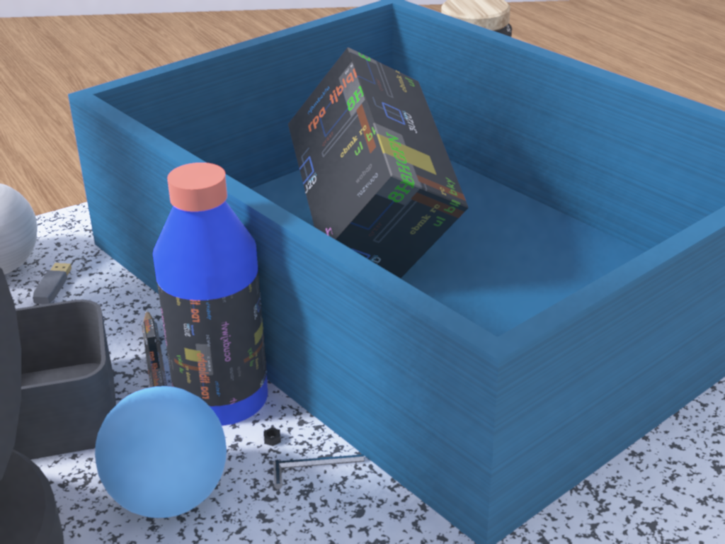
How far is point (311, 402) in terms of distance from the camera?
2.019ft

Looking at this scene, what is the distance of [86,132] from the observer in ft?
2.37

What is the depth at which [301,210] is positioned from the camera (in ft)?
2.69

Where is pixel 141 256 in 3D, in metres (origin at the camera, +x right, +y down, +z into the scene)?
(-0.152, -0.010, 0.728)

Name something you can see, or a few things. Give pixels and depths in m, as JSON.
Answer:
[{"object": "bottle", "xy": [211, 297], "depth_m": 0.565}, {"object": "hex key", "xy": [311, 462], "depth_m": 0.582}]

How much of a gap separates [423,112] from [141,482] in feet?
1.12

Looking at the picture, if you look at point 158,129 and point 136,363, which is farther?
point 158,129

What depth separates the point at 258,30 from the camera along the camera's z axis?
3486mm

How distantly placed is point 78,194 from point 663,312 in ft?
7.13

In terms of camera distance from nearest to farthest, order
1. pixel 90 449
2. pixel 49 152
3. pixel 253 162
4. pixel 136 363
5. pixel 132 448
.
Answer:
pixel 132 448 → pixel 90 449 → pixel 136 363 → pixel 253 162 → pixel 49 152

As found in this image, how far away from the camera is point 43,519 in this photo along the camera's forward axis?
50.5cm

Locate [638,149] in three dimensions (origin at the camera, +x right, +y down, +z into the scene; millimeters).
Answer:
(190, -84, 731)

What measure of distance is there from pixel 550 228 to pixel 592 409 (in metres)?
0.27

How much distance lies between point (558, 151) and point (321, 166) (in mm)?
190

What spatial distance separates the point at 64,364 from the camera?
2.153 ft

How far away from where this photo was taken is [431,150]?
703 millimetres

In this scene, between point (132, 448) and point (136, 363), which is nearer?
point (132, 448)

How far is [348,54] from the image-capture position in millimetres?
727
